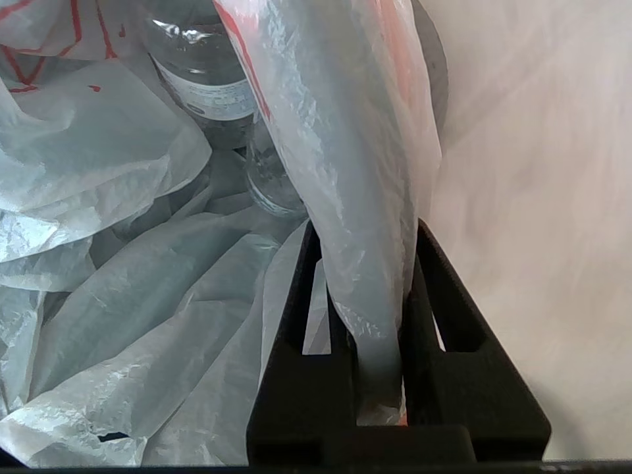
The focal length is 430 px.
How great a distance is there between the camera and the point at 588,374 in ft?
1.337

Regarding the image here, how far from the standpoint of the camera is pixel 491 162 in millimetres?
379

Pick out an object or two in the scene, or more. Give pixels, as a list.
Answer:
- bottle [205, 85]

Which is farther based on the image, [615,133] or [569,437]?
[569,437]

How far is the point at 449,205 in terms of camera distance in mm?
405

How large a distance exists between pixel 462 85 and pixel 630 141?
0.143 metres

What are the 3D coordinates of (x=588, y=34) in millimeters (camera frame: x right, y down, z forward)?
(213, -158, 318)

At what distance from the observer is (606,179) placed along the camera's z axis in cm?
34.8

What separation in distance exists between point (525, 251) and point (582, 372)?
141 millimetres

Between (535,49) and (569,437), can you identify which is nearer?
(535,49)

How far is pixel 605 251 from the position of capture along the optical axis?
0.367 metres

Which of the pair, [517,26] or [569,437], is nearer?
[517,26]

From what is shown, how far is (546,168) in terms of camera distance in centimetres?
36.3

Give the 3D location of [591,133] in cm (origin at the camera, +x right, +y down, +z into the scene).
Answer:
(23.0, -8.6, 34.1)

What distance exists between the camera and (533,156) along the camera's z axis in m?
0.364

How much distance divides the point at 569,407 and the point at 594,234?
19.0 cm

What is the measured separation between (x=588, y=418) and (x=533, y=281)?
6.44 inches

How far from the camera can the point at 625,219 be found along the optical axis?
0.352m
